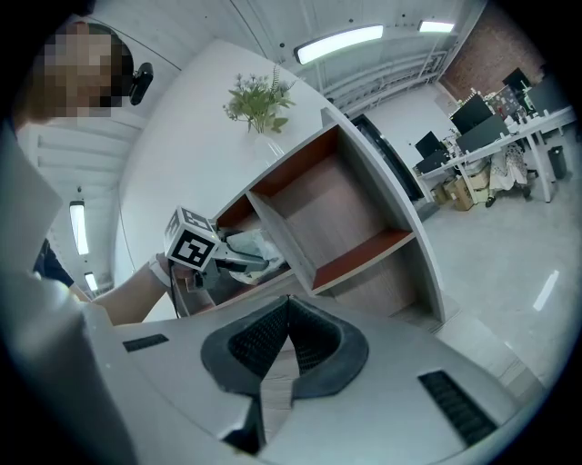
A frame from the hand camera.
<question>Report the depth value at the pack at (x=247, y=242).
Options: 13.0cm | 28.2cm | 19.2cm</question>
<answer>28.2cm</answer>
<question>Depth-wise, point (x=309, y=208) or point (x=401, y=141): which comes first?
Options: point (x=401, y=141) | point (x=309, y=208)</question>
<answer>point (x=309, y=208)</answer>
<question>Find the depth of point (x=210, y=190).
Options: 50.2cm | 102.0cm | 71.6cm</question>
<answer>50.2cm</answer>
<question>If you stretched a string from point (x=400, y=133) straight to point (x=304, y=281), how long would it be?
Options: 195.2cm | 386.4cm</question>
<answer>386.4cm</answer>
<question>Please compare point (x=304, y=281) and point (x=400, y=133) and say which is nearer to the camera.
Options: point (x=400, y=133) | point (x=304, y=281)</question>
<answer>point (x=304, y=281)</answer>
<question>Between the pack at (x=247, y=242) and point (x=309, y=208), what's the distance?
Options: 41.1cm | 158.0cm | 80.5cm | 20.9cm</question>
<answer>20.9cm</answer>
